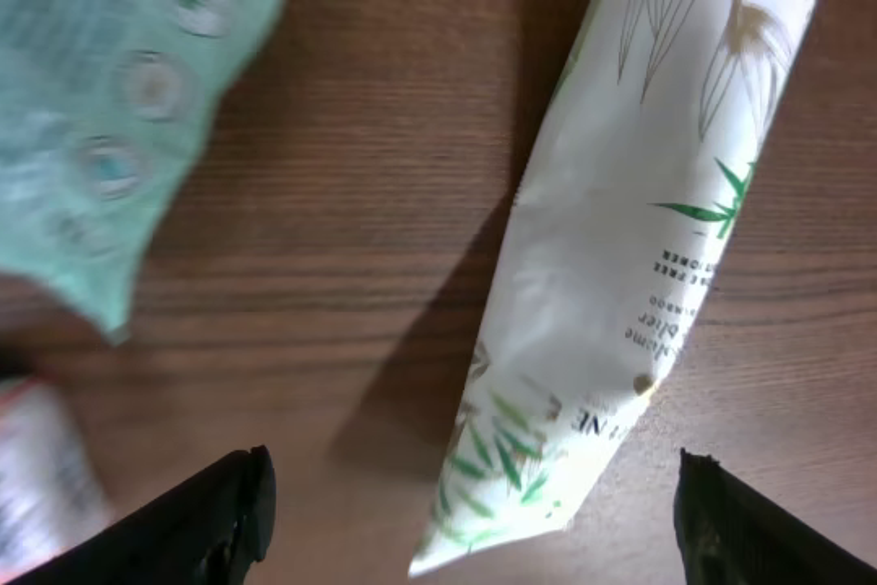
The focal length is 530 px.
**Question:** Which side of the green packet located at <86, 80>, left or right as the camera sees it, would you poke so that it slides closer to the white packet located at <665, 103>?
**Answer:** left

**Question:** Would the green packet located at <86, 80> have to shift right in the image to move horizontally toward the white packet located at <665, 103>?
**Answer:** yes

